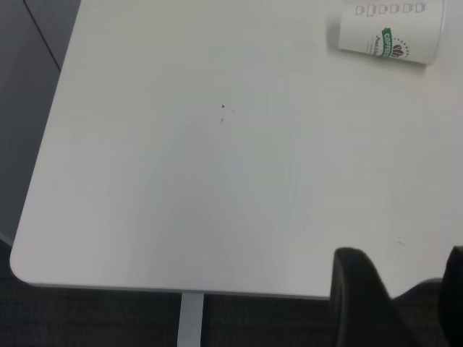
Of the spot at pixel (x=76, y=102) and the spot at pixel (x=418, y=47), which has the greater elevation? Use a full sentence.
Of the spot at pixel (x=76, y=102) and the spot at pixel (x=418, y=47), the spot at pixel (x=418, y=47) is higher.

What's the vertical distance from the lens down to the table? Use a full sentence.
The lens's height over the table is 47.1cm.

